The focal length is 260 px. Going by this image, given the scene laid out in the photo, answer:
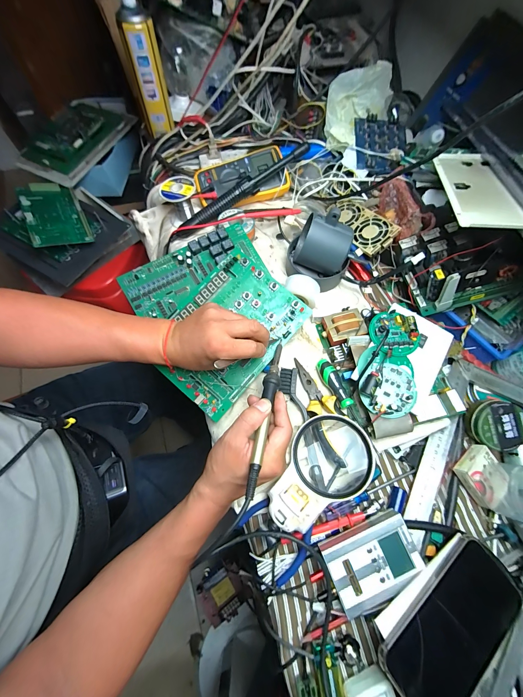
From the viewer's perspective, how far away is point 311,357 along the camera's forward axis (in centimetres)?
41.9

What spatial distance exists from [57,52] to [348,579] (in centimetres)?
136.5

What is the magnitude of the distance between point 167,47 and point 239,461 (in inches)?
34.09

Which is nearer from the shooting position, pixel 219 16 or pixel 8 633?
pixel 8 633

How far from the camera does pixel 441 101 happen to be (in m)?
0.505

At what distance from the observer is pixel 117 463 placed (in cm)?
37.5

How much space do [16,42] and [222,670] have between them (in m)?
1.812

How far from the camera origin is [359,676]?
278 mm

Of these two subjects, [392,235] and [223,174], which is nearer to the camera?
[392,235]

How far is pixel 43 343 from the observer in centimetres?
29.3

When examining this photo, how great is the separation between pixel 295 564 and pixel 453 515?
215 mm

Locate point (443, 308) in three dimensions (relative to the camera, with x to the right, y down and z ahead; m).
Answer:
(0.272, -0.059, 0.393)

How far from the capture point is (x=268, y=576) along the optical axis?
31.4cm

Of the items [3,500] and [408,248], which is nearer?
[3,500]

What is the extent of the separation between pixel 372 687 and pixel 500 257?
51.1 centimetres

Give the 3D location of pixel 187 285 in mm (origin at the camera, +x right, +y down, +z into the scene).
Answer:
(-122, -103, 434)

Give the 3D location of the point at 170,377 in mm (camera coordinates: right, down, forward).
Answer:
(-130, 42, 377)

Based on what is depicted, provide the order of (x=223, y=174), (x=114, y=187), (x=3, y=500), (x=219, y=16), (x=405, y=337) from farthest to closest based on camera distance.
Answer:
(x=114, y=187)
(x=219, y=16)
(x=223, y=174)
(x=405, y=337)
(x=3, y=500)

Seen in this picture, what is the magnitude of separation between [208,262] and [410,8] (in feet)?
2.266

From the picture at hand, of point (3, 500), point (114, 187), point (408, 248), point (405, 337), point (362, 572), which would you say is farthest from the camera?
point (114, 187)

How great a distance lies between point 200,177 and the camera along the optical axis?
508 millimetres

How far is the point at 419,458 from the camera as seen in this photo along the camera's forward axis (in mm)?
367

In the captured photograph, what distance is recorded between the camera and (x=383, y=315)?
0.392m
